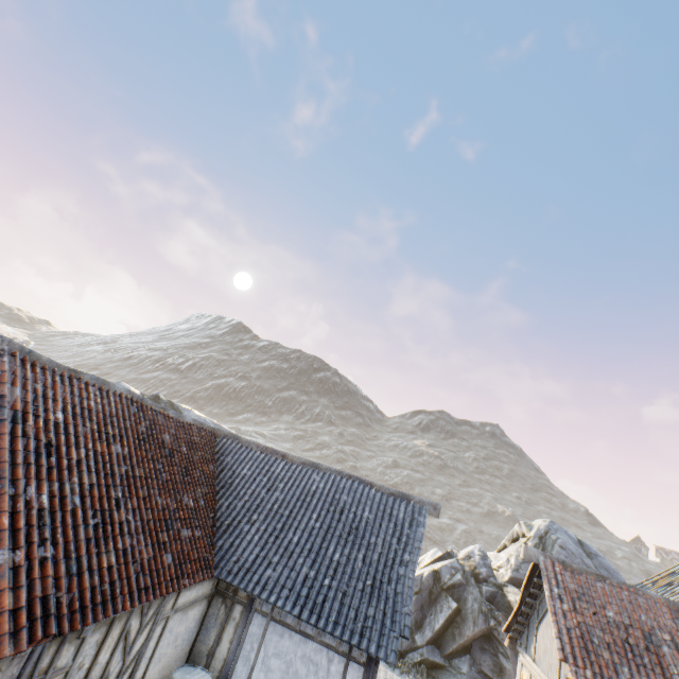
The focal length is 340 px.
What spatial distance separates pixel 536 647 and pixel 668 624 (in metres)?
3.26

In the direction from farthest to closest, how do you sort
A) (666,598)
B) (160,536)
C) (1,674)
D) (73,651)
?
(666,598) → (160,536) → (73,651) → (1,674)

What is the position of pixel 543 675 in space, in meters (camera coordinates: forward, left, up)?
(8.66, -5.21, -8.57)

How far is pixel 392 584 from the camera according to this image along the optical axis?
796cm

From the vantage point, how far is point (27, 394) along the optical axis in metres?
5.46

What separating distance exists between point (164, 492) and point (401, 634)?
5.90 metres

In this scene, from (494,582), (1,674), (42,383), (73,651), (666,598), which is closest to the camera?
(1,674)

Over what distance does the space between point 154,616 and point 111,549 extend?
185cm

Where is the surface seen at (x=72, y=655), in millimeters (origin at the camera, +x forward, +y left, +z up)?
(4688, 3684, -4358)

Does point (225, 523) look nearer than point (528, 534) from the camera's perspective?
Yes

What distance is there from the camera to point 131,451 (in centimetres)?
714

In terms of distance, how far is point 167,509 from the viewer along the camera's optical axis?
7.39 meters

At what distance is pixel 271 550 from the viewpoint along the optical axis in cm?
846

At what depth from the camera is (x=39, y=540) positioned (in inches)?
180

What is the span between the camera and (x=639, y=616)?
8469 millimetres

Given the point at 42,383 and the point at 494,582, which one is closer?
the point at 42,383

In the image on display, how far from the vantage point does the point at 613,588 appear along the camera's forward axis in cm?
905

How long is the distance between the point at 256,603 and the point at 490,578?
1294 cm

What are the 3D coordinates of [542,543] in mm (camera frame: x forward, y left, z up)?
(15828, -9472, -9522)

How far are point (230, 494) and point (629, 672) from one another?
10.2m

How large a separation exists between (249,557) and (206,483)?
240cm

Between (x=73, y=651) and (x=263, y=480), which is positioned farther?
(x=263, y=480)

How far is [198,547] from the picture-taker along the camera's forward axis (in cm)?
771
